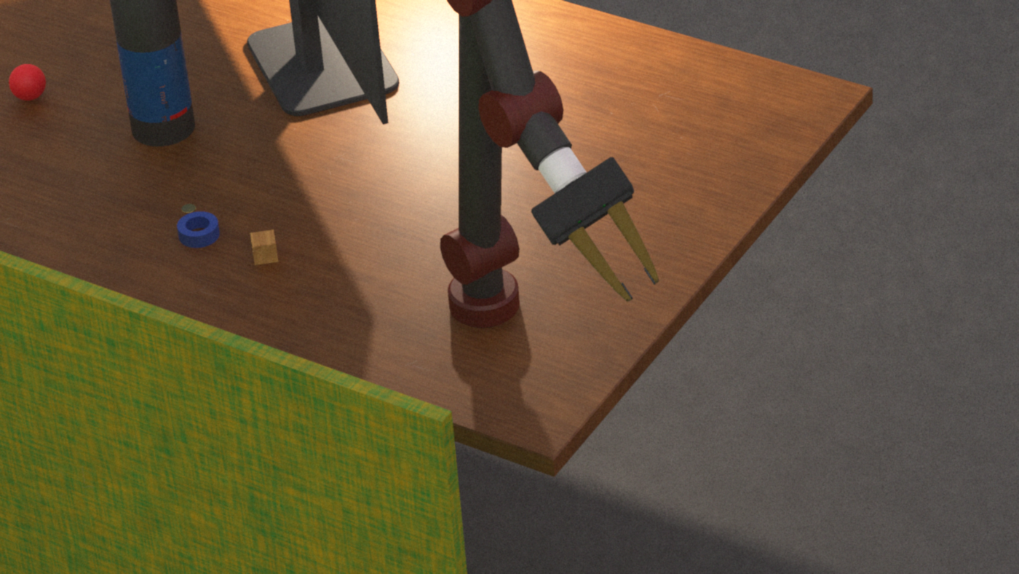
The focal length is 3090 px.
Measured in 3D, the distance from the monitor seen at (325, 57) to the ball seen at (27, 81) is 0.42 metres.
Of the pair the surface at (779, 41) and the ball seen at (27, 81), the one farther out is the surface at (779, 41).
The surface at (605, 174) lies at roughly 3.56 metres from the camera.
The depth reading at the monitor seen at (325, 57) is 4.36 metres.
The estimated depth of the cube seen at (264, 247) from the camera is 3.99 metres.
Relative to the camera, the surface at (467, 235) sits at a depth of 3.81 metres.
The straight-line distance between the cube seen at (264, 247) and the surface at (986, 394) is 1.41 metres.
